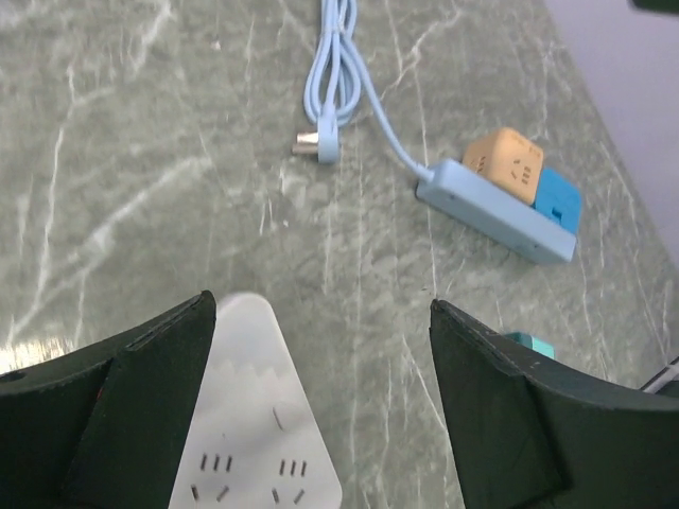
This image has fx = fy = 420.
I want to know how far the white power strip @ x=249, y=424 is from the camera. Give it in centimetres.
21.5 cm.

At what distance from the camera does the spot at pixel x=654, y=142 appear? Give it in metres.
0.613 m.

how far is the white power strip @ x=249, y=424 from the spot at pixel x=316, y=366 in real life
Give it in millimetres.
77 mm.

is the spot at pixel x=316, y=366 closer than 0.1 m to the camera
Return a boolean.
False

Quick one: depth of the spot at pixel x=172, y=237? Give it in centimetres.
26.6 cm.

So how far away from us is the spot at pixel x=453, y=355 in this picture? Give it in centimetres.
11.9 cm.

